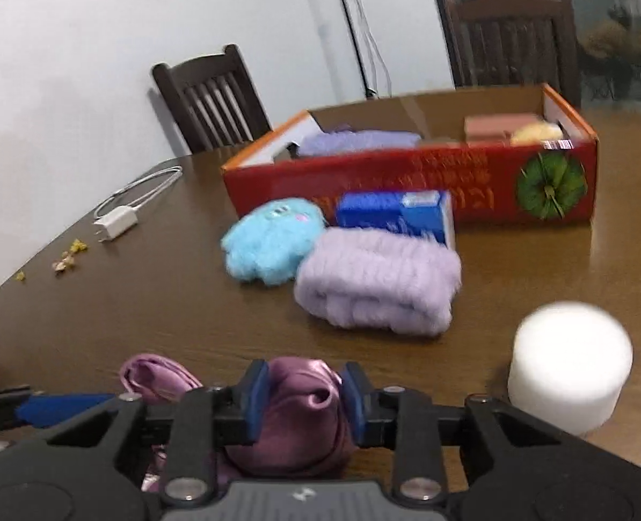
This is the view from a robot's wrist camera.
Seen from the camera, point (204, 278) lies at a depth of thirty-five centimetres.
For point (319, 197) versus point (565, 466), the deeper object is point (319, 197).
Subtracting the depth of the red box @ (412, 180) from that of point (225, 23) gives eighty-three centimetres.
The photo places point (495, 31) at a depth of ninety-nine centimetres.
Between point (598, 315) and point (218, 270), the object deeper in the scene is point (218, 270).
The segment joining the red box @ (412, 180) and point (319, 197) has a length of eight centimetres.
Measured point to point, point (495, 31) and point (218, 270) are one hundred fifteen centimetres apart.
